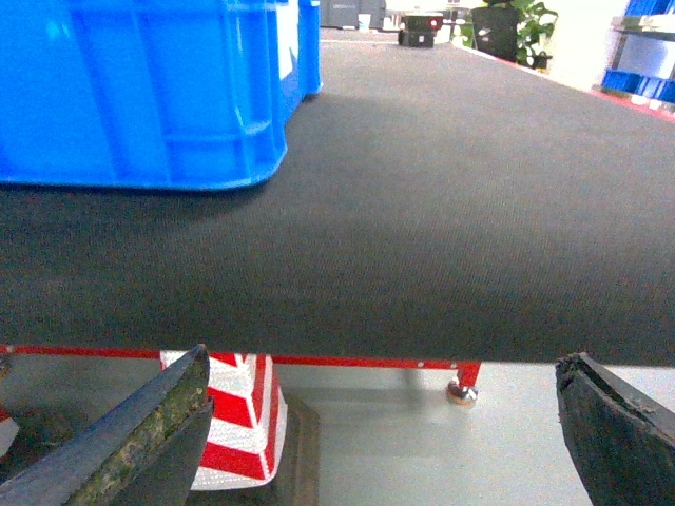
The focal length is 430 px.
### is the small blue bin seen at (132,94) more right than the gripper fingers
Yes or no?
No

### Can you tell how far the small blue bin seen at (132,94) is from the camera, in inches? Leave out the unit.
8.6

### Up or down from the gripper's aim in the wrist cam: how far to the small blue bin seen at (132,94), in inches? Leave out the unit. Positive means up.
1.4

